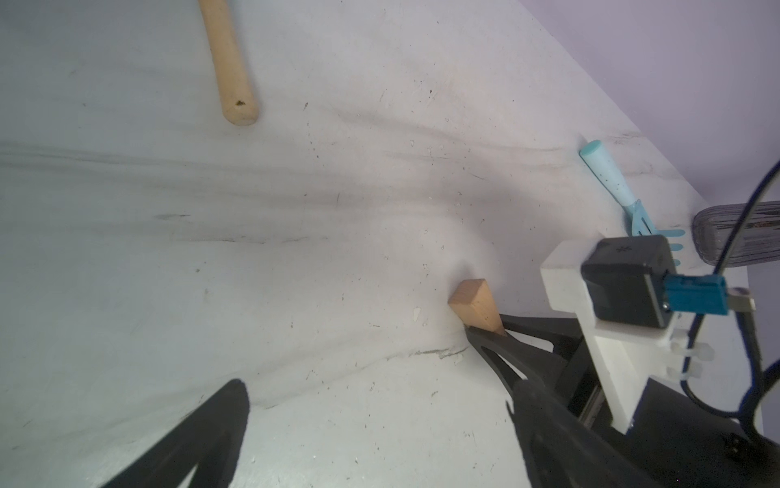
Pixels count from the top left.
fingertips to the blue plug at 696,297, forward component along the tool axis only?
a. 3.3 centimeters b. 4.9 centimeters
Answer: a. 3.3 centimeters
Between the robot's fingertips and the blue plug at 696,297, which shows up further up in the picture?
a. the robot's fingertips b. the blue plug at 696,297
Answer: b. the blue plug at 696,297
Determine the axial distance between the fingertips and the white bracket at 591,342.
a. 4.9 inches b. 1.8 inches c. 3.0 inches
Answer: b. 1.8 inches
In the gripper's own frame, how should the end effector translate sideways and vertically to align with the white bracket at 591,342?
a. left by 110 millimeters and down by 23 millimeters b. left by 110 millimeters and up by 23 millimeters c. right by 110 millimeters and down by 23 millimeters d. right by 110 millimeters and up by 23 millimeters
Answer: c. right by 110 millimeters and down by 23 millimeters
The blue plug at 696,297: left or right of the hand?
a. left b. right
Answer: b. right
